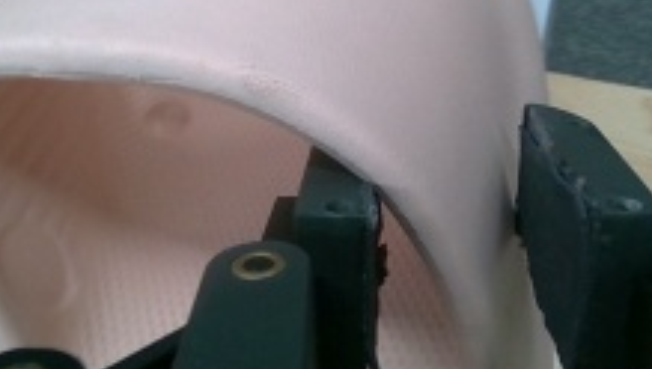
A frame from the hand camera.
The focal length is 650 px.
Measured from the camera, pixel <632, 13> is 102.9 centimeters away.
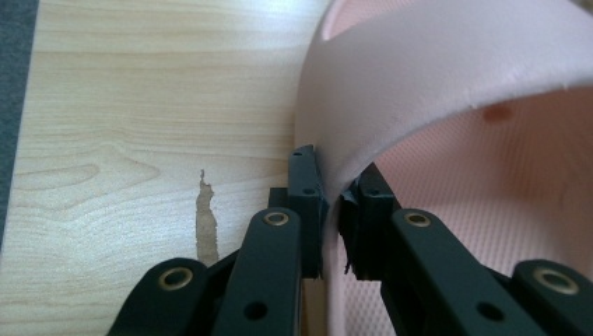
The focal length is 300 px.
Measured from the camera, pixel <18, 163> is 12.4 centimeters away.
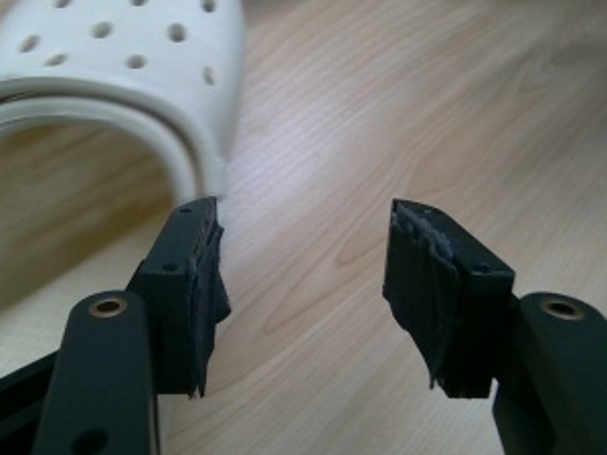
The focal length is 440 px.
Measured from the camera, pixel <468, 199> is 25.2 centimeters away.
